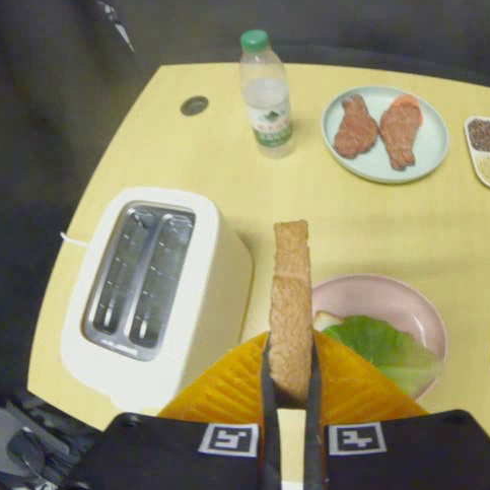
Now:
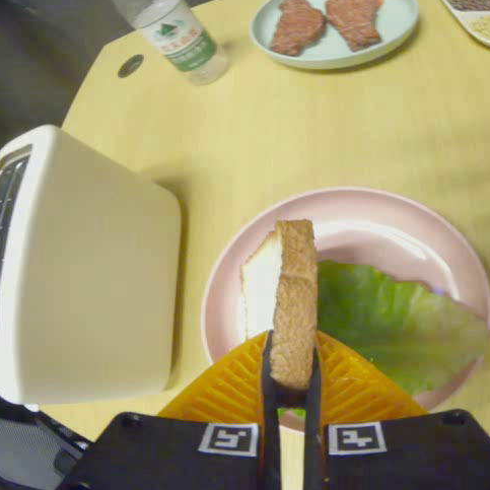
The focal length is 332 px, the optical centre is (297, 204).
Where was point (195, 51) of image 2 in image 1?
[281, 135]
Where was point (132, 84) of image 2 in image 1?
[197, 128]
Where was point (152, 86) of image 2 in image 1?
[220, 140]
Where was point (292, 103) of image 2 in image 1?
[342, 200]
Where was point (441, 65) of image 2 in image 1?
[449, 194]
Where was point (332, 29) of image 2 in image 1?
[381, 143]
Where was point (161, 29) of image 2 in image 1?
[268, 114]
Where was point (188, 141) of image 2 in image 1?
[255, 206]
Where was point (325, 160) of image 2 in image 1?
[358, 250]
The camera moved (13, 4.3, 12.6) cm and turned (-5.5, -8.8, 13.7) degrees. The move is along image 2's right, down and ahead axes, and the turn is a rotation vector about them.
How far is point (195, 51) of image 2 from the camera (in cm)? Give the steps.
Same point in image 1: (281, 135)
Lens distortion: too large to triangulate
Depth by eye ~ 32.7 cm
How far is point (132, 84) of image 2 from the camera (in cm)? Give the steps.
Same point in image 1: (197, 128)
Lens distortion: too large to triangulate
Depth by eye ~ 44.7 cm
